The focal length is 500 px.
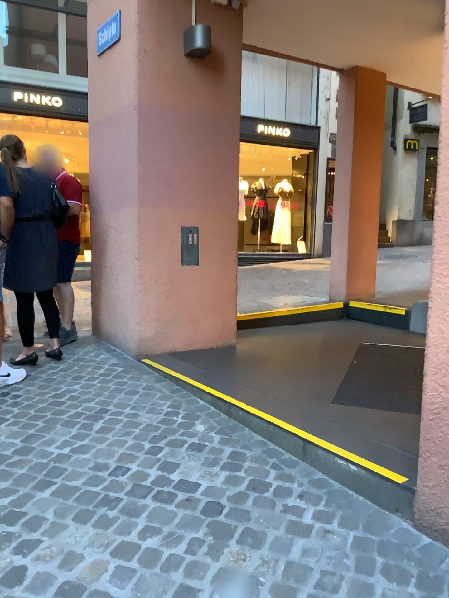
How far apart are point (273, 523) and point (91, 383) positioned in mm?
1783

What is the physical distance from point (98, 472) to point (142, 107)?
99.4 inches

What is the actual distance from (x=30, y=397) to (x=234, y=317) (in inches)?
73.6

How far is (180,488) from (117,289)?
6.99 ft

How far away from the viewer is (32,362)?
3.60 metres

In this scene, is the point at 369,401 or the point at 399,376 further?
the point at 399,376

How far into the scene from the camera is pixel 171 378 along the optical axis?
10.9ft

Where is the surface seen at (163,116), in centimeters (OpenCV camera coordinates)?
(-44, -130, 369)

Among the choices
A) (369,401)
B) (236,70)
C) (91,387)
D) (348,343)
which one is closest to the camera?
(369,401)

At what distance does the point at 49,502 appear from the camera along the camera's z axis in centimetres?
200

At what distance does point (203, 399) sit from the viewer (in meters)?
2.99

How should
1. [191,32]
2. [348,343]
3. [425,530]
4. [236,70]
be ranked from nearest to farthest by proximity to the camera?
[425,530], [191,32], [236,70], [348,343]

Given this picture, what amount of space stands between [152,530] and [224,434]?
0.78 meters

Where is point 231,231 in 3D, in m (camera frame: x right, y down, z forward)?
(0.07, -0.50, 4.12)

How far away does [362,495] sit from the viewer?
1986 mm

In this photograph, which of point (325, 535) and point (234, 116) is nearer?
point (325, 535)

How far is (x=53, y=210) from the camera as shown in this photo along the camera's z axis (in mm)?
3564

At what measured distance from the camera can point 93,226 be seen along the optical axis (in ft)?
14.5

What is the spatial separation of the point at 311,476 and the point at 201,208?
7.83 feet

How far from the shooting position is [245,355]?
3.88 metres

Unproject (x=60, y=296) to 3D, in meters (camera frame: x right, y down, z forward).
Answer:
(-1.29, 0.03, 3.97)

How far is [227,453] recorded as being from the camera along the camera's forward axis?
2.35 m

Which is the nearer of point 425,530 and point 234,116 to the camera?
point 425,530
